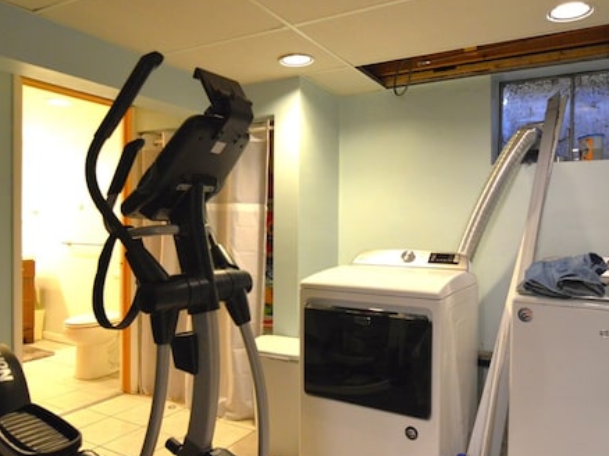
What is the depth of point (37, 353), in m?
4.445
